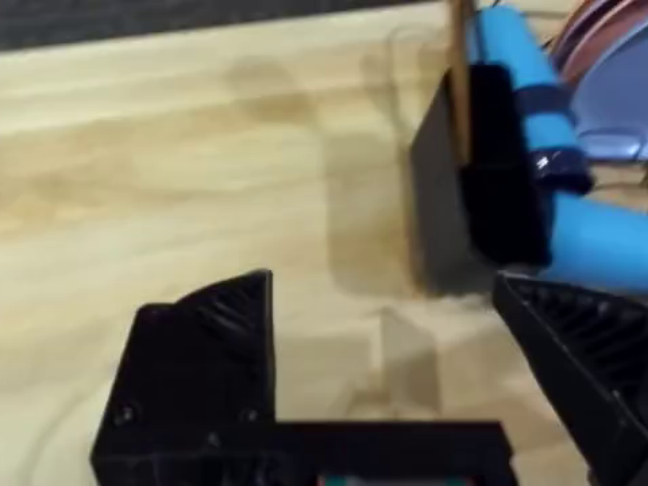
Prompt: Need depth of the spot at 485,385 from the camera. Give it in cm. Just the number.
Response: 42.7

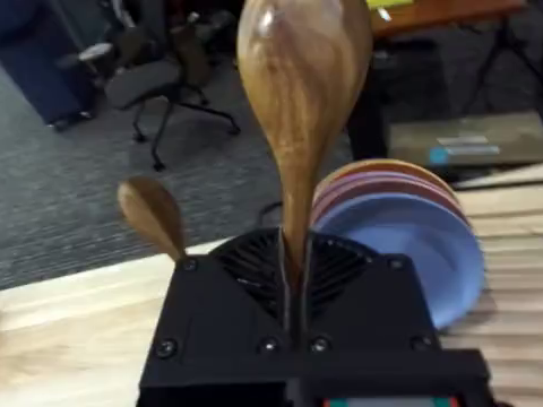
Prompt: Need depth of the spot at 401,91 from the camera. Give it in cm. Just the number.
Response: 241.0

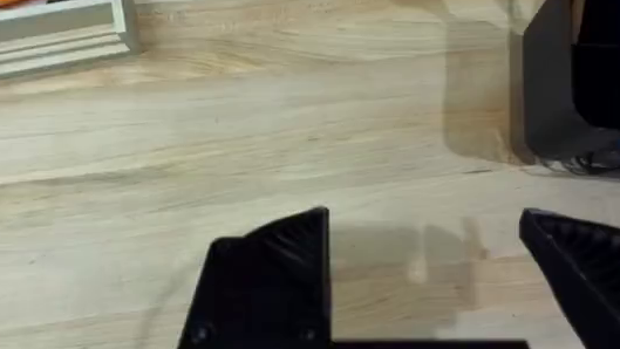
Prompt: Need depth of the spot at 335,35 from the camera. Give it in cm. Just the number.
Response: 48.4

